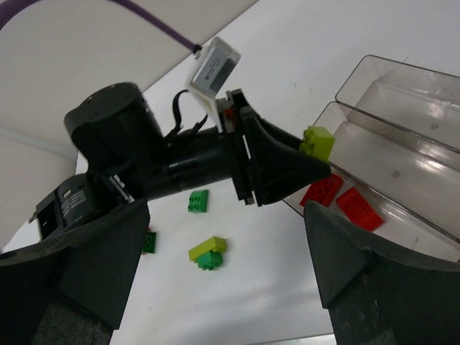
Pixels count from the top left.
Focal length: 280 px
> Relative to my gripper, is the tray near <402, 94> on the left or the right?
Right
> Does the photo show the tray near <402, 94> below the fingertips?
No
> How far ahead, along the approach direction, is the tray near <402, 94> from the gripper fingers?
About 0.264 meters
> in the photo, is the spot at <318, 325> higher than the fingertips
No
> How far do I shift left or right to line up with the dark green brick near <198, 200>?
0.071 meters to the left
